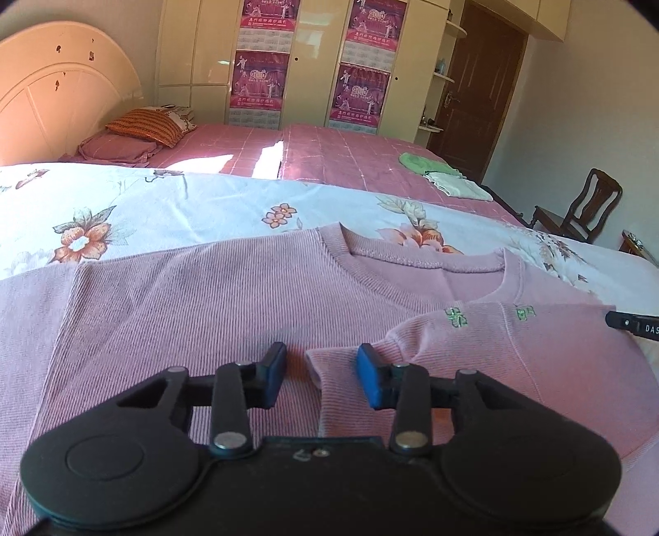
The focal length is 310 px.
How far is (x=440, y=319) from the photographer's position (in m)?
0.180

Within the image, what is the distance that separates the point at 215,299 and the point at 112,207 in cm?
16.0

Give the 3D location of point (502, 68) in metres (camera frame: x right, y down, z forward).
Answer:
(1.829, -2.135, 2.130)

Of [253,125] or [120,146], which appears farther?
[253,125]

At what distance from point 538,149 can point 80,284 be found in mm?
3296

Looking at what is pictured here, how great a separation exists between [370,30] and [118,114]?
1.756 metres

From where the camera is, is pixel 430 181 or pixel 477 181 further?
pixel 477 181

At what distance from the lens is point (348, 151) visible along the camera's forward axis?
52.13 inches

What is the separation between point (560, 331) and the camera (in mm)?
201

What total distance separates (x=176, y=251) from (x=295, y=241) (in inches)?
3.38

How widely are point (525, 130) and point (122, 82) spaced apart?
3415mm

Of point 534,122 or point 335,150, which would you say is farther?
point 534,122

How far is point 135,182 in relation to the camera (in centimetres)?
25.9

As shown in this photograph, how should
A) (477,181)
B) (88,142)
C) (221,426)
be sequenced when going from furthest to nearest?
(477,181)
(88,142)
(221,426)

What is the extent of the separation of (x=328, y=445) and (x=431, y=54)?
2.585 m

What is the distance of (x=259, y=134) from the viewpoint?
1.536 meters

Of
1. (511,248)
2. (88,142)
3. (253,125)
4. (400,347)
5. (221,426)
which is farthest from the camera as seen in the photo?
(253,125)

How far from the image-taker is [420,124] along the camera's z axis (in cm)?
227.7

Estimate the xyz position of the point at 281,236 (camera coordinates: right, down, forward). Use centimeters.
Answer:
(-3.0, -3.3, 22.6)

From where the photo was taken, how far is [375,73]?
186.8 centimetres

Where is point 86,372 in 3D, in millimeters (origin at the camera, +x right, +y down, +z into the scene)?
(-117, 46, 115)

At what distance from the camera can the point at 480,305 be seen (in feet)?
0.665

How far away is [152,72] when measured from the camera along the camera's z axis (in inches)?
61.67
